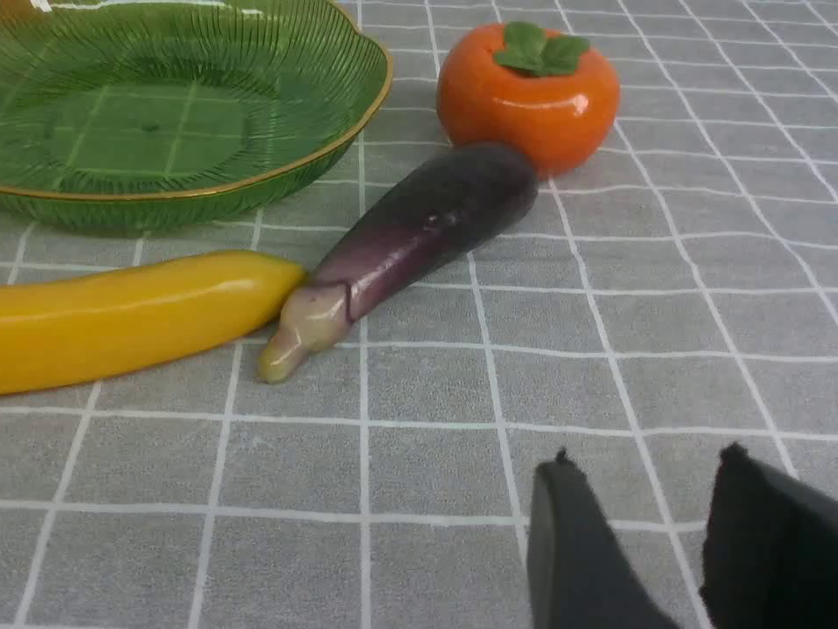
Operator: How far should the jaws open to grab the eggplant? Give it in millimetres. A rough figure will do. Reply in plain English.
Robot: 34 millimetres, roughly.
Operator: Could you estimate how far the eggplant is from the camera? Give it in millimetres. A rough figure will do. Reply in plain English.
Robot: The camera is 315 millimetres from the eggplant.
